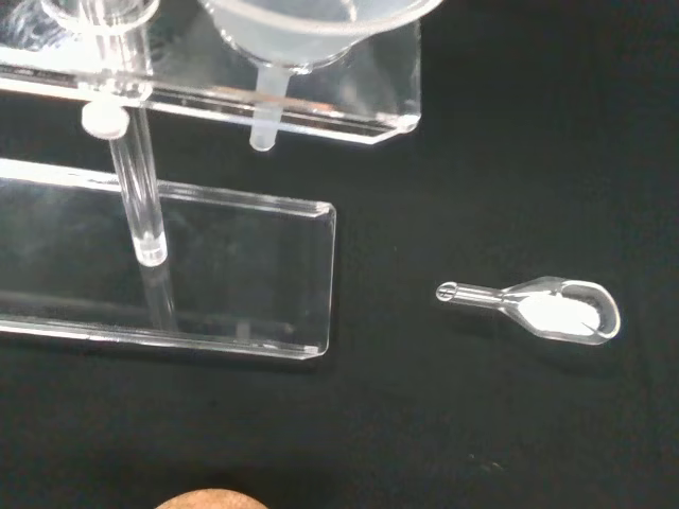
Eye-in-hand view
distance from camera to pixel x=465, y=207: 40.6cm
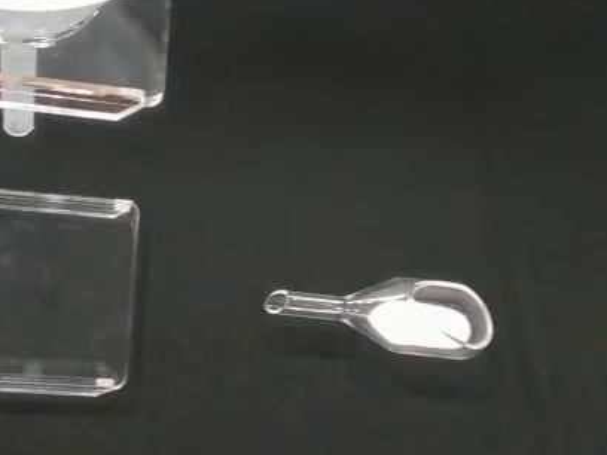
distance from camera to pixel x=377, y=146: 48.9cm
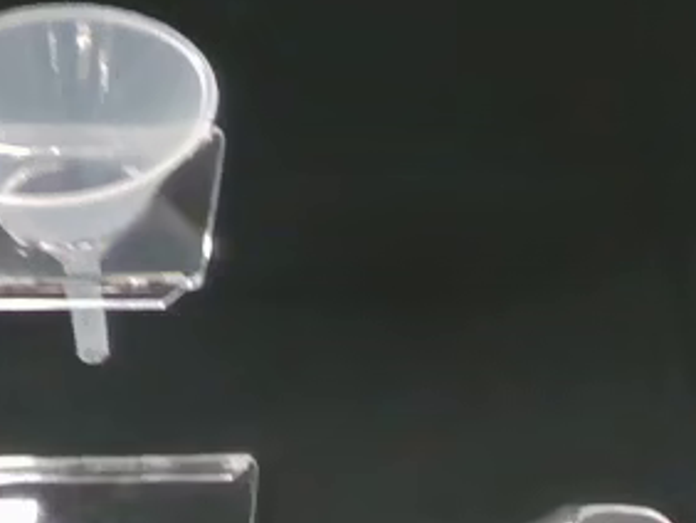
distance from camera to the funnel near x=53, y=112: 47.3cm
